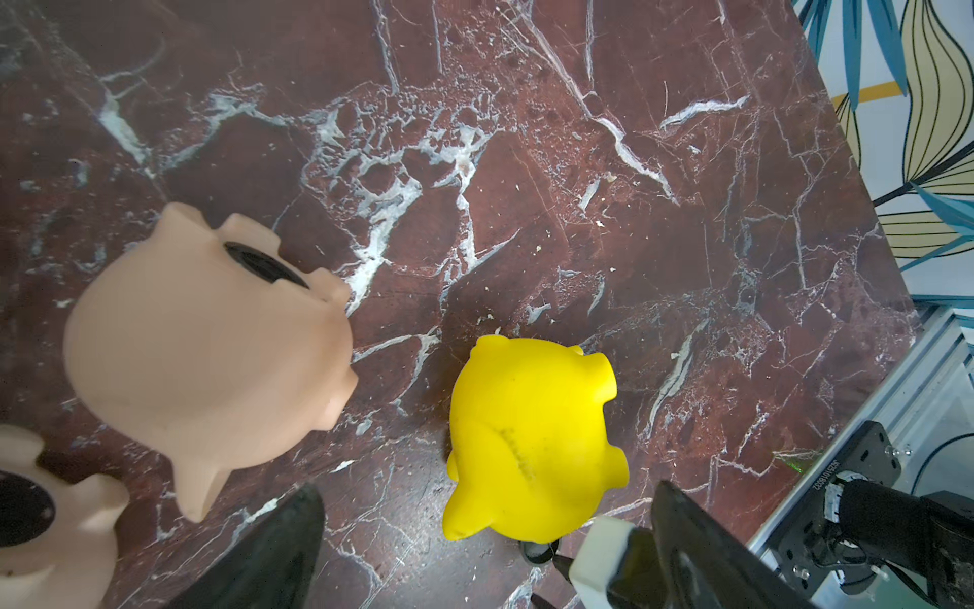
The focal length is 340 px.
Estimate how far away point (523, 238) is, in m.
0.29
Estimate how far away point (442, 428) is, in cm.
26.3
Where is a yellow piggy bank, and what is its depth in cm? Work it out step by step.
Pixel: (532, 443)
Opposite edges: (450, 436), (618, 447)
Size in pixels = √((618 - 450)² + (447 - 436)²) = 168 px
True size ≈ 9.7 cm
Depth = focal length × true size / size in pixels = 340 × 9.7 / 168 = 19.6 cm
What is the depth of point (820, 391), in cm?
38.3
